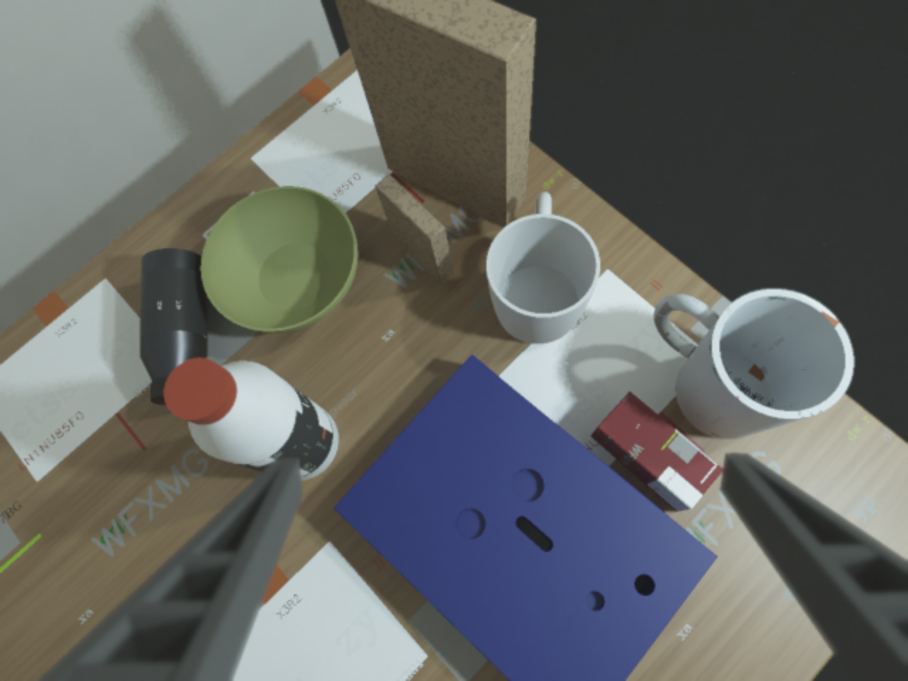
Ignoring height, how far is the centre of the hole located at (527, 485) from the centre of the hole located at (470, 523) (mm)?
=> around 43 millimeters
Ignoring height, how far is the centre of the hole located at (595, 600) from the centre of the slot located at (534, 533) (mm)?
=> around 51 millimeters
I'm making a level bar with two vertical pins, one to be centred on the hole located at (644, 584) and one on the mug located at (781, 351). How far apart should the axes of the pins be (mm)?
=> around 142 millimeters
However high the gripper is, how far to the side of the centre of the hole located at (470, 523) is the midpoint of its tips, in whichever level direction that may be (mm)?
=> around 23 millimeters
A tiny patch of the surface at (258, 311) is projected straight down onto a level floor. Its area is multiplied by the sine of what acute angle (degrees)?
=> around 52 degrees
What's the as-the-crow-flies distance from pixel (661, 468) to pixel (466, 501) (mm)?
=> around 122 millimeters
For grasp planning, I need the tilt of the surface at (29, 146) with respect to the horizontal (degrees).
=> around 90 degrees
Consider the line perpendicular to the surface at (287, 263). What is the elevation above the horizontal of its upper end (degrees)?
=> around 90 degrees
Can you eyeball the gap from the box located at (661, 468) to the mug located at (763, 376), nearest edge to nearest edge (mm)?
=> around 19 millimeters
